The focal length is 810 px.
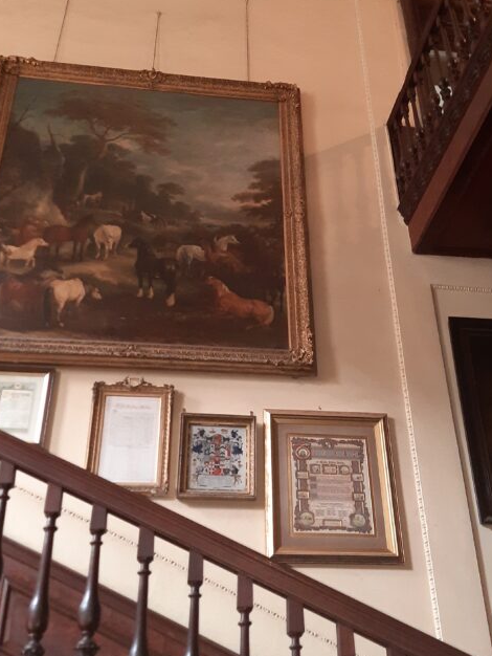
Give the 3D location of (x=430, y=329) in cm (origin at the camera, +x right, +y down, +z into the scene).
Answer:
(113, 1, 488)

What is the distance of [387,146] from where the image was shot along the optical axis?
576cm

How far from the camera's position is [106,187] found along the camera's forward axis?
5289mm

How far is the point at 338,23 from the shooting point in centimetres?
650

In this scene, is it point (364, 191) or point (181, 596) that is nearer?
point (181, 596)

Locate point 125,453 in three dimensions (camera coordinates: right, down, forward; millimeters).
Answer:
(-630, 655, 4237)

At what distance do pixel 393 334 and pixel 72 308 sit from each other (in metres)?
1.90

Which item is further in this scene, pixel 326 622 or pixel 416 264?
pixel 416 264

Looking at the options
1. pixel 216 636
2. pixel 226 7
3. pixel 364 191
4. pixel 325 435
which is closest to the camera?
pixel 216 636

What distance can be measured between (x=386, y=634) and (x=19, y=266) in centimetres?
322

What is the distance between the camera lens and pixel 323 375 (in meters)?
4.65

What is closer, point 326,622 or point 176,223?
point 326,622

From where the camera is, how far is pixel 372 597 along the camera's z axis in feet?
12.9

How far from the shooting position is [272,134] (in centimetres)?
568

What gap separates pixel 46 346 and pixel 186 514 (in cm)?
124

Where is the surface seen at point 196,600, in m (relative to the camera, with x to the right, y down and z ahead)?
(-0.16, 0.89, 2.61)

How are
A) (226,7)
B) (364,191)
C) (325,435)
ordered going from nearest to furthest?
(325,435), (364,191), (226,7)

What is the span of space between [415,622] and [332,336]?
1699 millimetres

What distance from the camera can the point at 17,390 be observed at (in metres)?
4.40

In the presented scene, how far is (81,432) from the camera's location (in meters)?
4.29

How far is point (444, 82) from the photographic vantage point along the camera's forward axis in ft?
15.8

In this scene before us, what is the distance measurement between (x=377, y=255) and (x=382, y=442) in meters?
1.35

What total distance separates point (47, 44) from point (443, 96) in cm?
299
